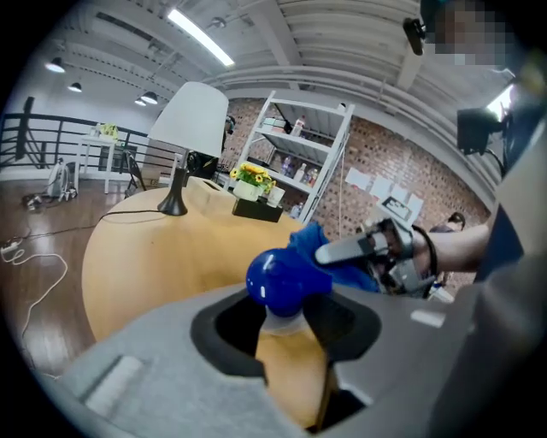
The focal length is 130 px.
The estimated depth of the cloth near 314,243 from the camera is 17 centimeters.
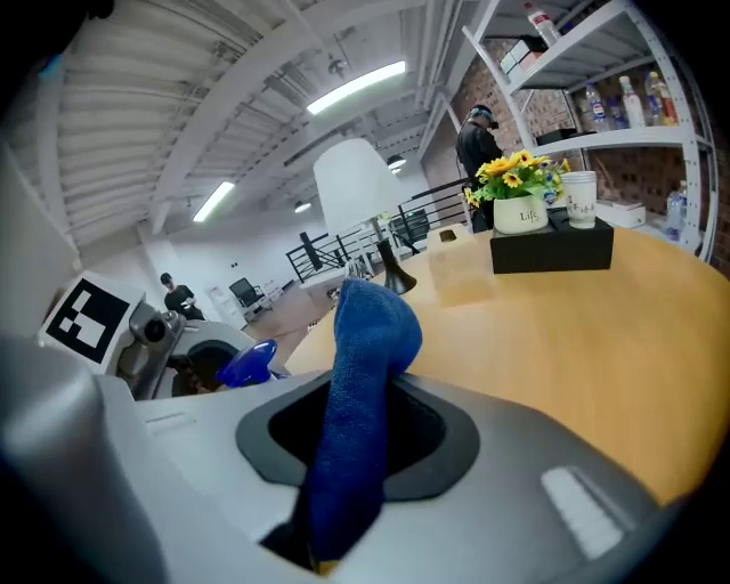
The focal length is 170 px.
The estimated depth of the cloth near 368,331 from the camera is 9 centimeters.
